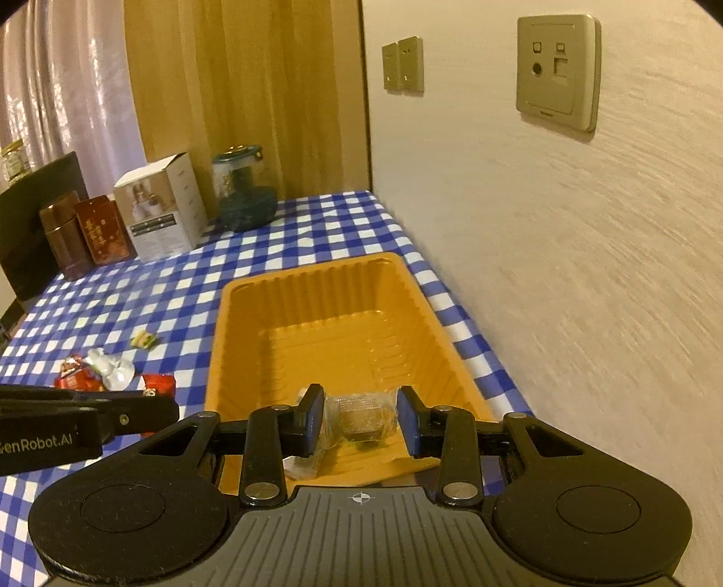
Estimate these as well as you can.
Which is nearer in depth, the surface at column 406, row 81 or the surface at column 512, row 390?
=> the surface at column 512, row 390
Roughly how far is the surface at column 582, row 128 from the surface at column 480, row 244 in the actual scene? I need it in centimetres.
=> about 19.6 cm
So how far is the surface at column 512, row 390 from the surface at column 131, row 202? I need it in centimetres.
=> about 69.8 cm
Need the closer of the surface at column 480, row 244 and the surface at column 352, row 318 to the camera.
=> the surface at column 480, row 244
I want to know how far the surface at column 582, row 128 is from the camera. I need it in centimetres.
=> about 15.7 cm
